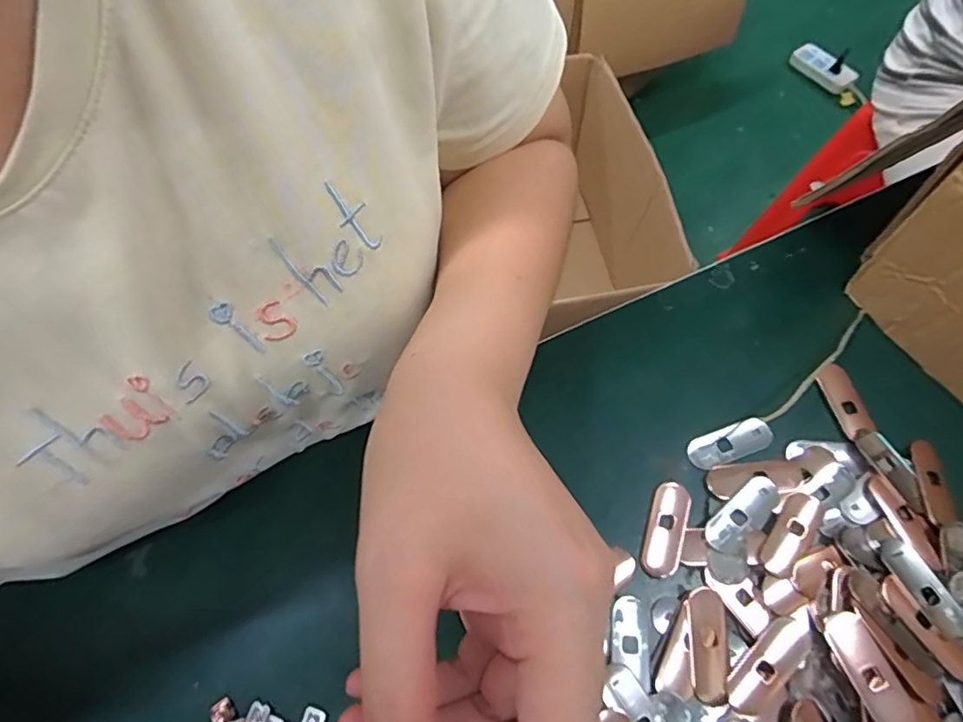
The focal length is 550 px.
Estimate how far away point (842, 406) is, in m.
0.320
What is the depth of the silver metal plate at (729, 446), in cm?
31.6
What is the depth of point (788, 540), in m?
0.285
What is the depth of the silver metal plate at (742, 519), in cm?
29.5
